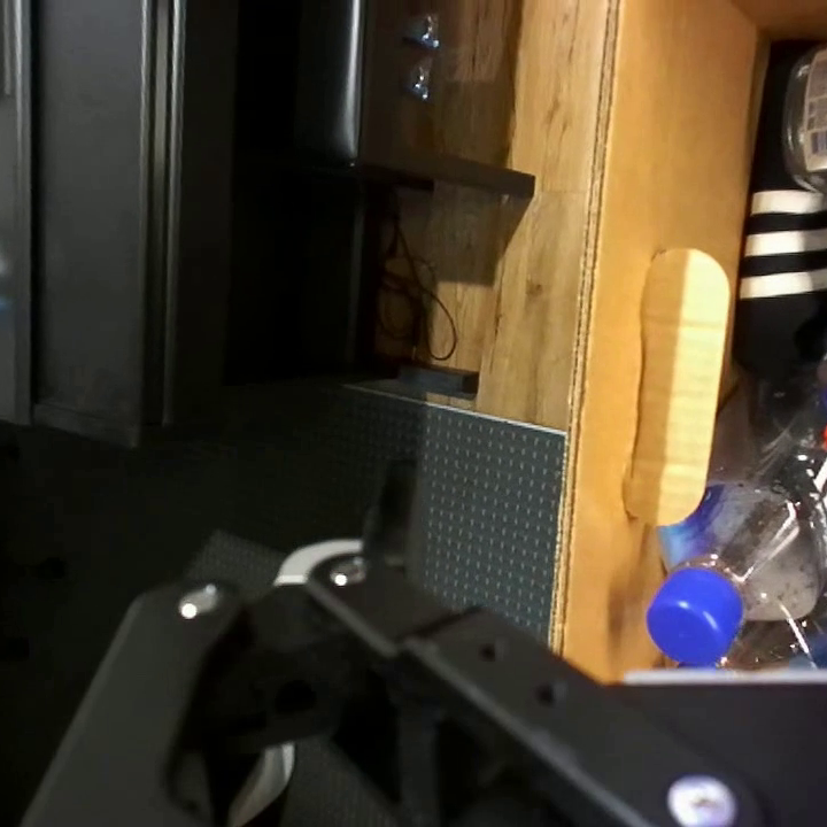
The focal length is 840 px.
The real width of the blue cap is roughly 1.2 inches.
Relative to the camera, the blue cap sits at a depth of 11.5 inches.
